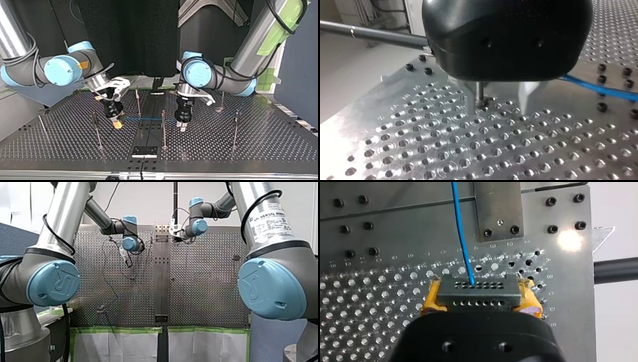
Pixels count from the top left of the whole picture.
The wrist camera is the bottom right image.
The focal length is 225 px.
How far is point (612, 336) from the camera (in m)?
0.326
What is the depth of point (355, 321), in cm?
29.7
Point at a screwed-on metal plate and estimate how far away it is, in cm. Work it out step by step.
Location: (500, 208)
Edge pixels: (476, 212), (522, 207)
Span in pixels = √((522 − 476)² + (212 − 207)²) = 46 px
Real span ≈ 5.6 cm
Depth = focal length × real span / span in pixels = 225 × 5.6 / 46 = 27.4 cm
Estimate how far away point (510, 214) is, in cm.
27.4
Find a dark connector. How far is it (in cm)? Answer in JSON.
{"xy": [477, 288], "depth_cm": 11.8}
